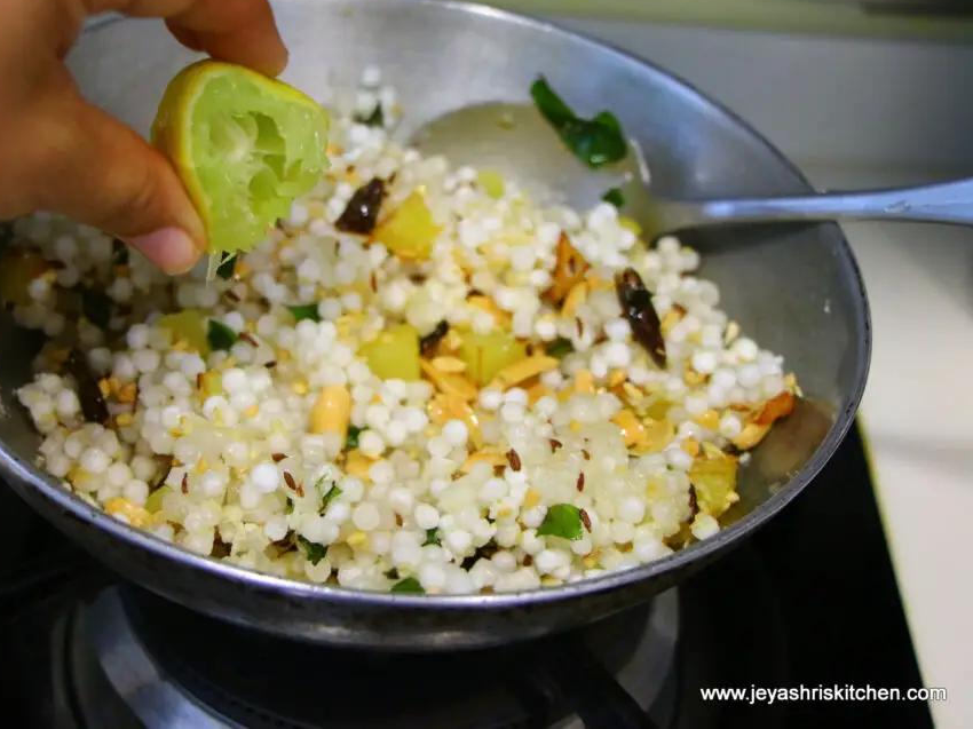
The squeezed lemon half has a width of 4 centimetres.
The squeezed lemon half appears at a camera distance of 35 centimetres.
